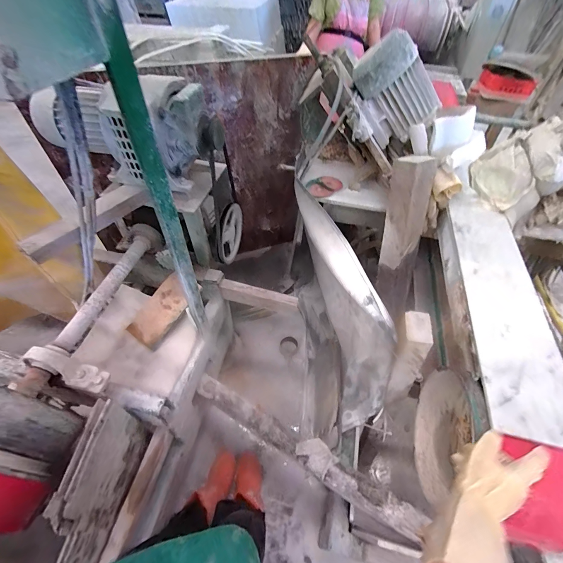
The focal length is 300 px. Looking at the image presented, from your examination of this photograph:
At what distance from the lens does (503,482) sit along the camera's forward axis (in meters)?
0.373

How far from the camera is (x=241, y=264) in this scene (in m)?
1.747

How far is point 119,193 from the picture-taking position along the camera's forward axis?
82.9 cm

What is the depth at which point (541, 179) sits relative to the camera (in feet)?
2.572

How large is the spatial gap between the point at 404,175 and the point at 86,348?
1062mm

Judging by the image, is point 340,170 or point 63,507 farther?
point 340,170

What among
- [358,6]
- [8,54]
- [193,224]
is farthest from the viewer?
[358,6]

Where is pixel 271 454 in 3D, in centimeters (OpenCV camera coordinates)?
(-3.7, 65.4, 111.8)

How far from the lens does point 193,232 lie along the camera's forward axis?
0.885 m

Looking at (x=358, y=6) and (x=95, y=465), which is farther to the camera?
(x=358, y=6)

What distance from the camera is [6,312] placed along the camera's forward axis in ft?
3.513

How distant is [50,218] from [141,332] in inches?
15.61

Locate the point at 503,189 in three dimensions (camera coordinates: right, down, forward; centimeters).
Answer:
(61.2, -25.3, 81.7)

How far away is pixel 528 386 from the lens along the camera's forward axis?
508mm

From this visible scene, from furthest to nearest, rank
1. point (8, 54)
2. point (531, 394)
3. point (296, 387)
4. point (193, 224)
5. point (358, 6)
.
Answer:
point (358, 6), point (296, 387), point (193, 224), point (531, 394), point (8, 54)

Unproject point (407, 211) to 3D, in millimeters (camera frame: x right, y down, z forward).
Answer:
(352, -194, 825)

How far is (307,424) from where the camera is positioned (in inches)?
45.63

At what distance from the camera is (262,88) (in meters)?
1.057

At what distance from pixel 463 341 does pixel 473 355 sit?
4.3 centimetres

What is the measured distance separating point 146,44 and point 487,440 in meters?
1.831

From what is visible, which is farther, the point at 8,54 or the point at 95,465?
the point at 95,465

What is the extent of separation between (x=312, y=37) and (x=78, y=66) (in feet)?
6.722

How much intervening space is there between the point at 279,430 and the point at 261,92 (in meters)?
1.135
